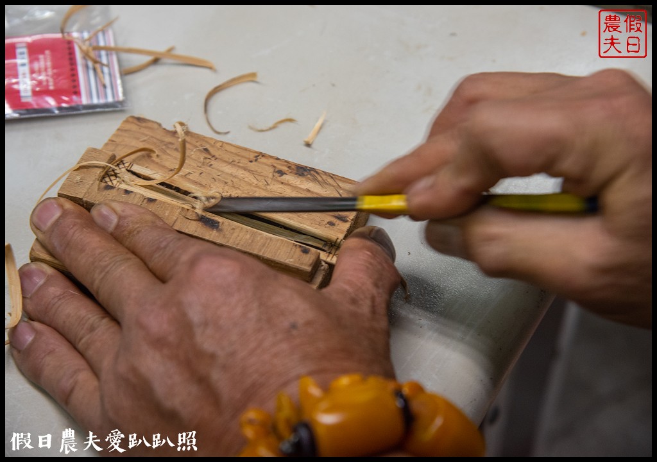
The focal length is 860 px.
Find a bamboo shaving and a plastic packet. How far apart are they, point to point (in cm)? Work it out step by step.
Bamboo shaving: pixel (98, 63), depth ~ 48.4 cm
Plastic packet: pixel (57, 63), depth ~ 48.0 cm
Gap across the image ~ 2.2 cm
Depth gap = 48.4 - 48.0 = 0.4 cm
Distance = sqrt(gap across the image**2 + depth gap**2) = sqrt(2.2**2 + 0.4**2) = 2.2 cm
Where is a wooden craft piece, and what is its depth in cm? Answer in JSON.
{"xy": [217, 179], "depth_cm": 40.4}
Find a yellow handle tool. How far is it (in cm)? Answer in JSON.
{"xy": [398, 204], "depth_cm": 35.5}
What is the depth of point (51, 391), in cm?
36.9
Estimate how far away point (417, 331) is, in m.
0.39
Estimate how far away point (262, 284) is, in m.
0.35
